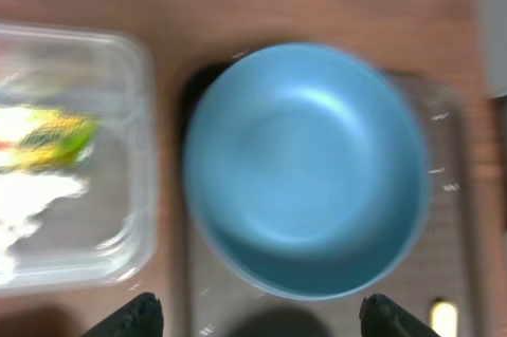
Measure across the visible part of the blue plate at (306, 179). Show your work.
Real span: about 20.1 cm
Opposite edges: (235, 63), (378, 278)
Span in pixels = sqrt((378 - 235)^2 + (278 - 63)^2) = 258 px
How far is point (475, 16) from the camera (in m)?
0.400
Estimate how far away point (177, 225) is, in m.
0.284
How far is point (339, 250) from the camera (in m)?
0.303
